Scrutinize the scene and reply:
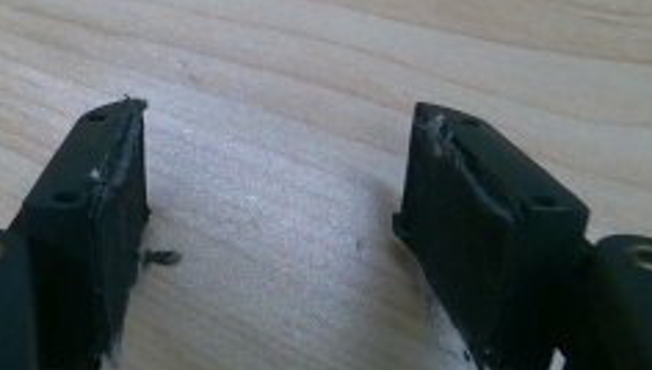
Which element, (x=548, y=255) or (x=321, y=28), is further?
(x=321, y=28)

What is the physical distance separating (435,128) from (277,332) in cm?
4.2

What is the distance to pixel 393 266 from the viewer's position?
110 millimetres

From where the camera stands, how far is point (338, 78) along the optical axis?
125 millimetres

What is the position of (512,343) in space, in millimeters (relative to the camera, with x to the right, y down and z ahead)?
(22, 19, 80)

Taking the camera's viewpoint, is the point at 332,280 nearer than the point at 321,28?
Yes

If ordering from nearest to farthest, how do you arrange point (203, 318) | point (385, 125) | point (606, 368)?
point (606, 368) < point (203, 318) < point (385, 125)

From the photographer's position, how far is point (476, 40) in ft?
0.440

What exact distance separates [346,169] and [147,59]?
0.047 m

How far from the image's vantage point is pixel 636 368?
0.062m

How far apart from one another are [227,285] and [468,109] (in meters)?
0.060

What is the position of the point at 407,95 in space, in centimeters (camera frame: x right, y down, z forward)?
(1.6, -1.8, 12.5)

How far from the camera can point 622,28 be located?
14.2 cm

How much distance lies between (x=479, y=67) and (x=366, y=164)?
35mm

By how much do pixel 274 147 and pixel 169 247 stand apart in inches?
1.09

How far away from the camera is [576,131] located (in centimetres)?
12.8

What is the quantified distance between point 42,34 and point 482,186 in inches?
3.67

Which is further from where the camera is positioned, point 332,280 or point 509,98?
point 509,98

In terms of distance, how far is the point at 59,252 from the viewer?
6.7 cm

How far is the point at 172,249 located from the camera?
104mm

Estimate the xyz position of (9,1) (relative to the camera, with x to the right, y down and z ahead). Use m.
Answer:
(-0.069, -0.040, 0.120)

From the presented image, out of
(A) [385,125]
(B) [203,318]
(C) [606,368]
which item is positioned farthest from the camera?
(A) [385,125]

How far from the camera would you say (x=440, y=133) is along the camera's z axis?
9.1cm
